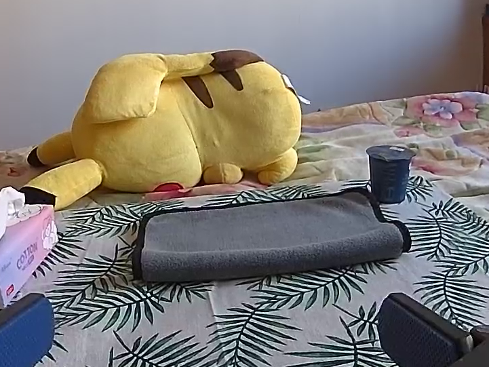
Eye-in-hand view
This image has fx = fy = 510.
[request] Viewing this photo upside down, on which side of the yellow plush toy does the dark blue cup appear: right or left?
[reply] left
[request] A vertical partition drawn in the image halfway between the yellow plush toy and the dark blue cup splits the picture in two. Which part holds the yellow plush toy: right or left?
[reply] left
